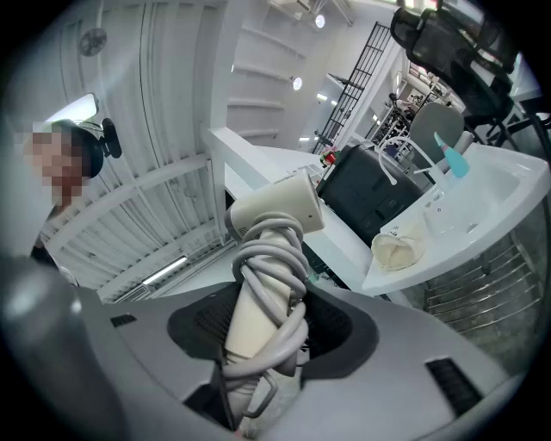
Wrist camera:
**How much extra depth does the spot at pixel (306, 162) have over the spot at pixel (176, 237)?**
About 1.9 ft.

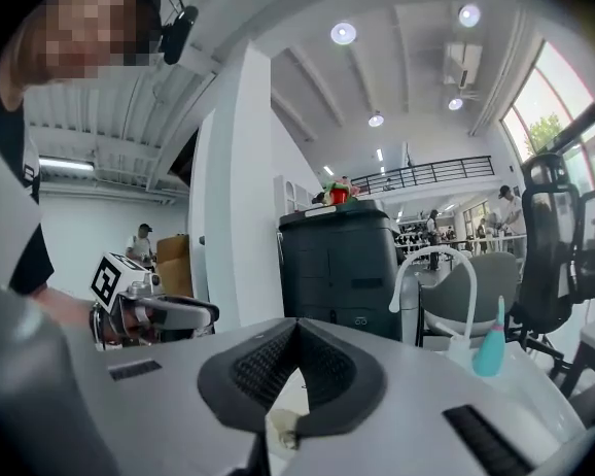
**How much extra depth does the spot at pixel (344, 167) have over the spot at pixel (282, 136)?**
About 10.8 ft.

